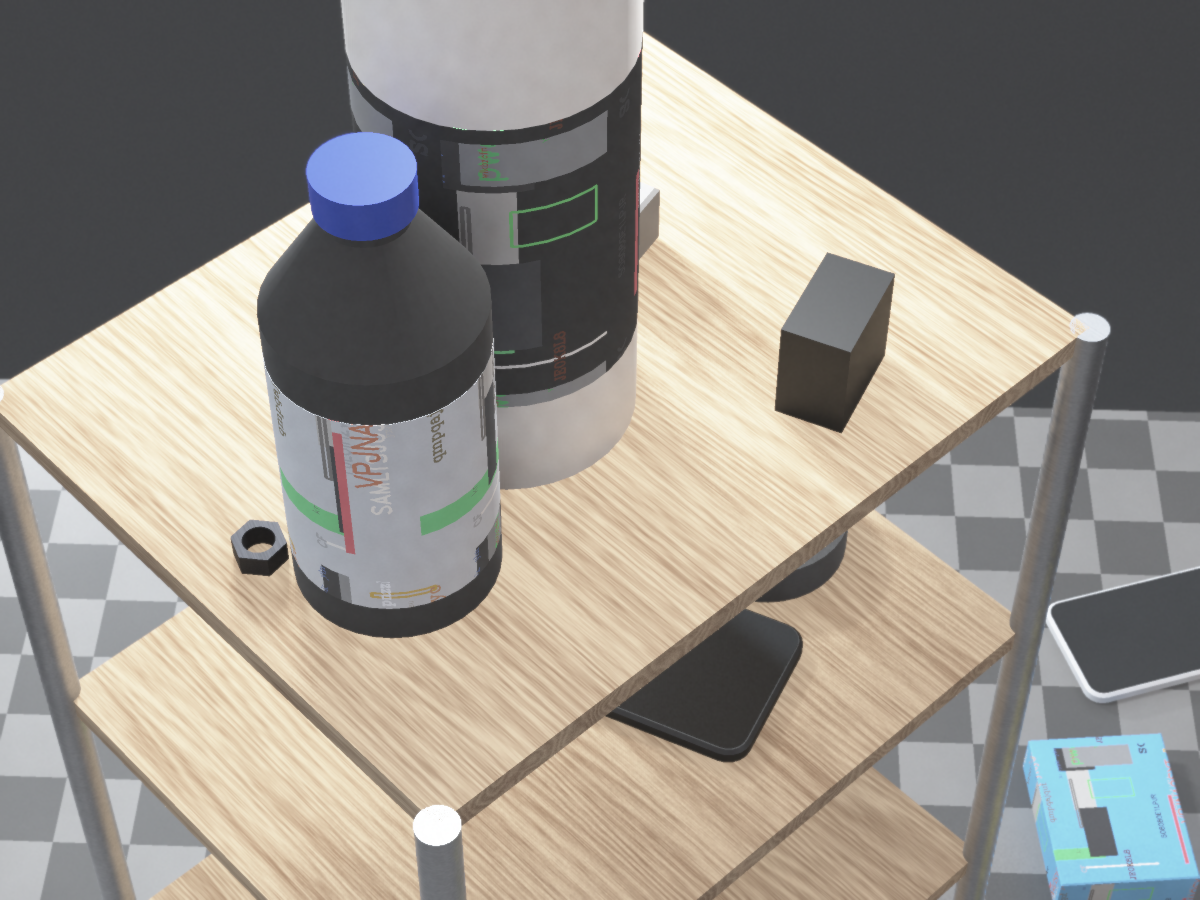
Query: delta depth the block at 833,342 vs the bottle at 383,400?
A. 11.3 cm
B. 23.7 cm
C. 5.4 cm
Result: A.
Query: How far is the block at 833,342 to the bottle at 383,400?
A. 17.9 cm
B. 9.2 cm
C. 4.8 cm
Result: A.
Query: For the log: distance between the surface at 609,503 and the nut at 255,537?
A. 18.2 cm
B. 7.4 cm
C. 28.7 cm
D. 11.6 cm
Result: D.
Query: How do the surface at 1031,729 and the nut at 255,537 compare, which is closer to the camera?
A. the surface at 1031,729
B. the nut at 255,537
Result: B.
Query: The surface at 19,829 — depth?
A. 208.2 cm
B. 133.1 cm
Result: B.
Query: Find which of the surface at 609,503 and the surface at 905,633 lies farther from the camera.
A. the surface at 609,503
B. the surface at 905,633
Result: B.
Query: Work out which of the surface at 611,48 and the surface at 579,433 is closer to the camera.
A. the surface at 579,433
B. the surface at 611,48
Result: B.
